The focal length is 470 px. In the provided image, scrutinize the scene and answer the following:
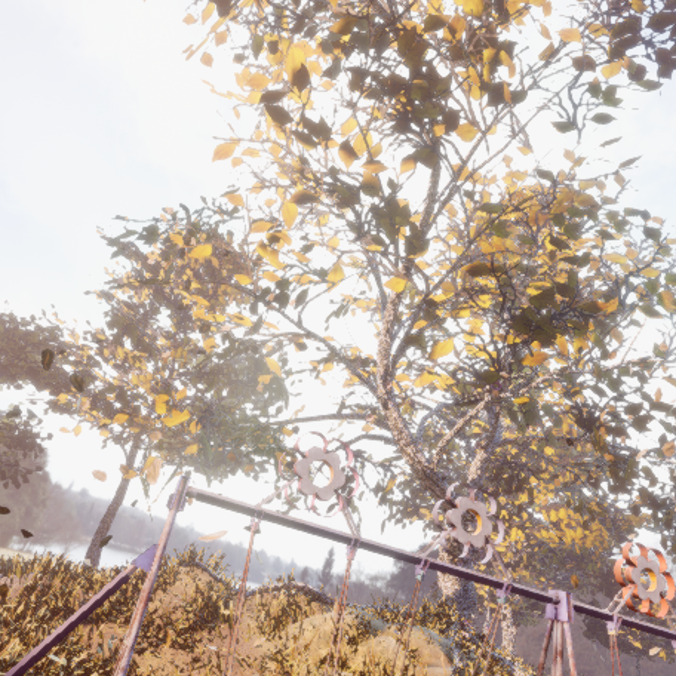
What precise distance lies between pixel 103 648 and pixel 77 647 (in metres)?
0.81

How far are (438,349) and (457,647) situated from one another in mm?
10911

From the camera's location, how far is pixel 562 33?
14.2m

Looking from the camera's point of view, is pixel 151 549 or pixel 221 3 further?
pixel 221 3

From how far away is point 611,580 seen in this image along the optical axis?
157ft

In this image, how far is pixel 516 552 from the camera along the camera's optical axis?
4851 cm

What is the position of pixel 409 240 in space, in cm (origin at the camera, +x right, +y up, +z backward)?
(258, 348, -1841)

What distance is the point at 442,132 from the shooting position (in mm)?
15190

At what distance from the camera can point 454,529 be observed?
6.98 m

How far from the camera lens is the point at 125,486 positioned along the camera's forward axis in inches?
1476

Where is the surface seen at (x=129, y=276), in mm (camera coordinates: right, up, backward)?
(-17730, 5075, -39509)

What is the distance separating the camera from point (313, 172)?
726 inches

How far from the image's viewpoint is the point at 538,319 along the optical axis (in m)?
15.9

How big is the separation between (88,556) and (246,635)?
26367 millimetres

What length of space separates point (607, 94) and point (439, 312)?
16060 mm

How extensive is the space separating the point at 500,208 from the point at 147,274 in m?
30.0

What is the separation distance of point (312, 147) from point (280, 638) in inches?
678

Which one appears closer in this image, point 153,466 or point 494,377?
point 153,466

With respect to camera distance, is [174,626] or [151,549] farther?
[174,626]

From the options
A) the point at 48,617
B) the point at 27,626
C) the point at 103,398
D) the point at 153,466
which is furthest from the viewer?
the point at 103,398

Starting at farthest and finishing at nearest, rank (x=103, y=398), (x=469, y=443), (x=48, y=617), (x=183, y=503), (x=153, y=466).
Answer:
(x=103, y=398), (x=469, y=443), (x=48, y=617), (x=153, y=466), (x=183, y=503)

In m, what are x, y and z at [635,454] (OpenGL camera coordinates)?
(15.26, -6.18, -25.55)

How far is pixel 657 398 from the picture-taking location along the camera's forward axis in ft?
45.0
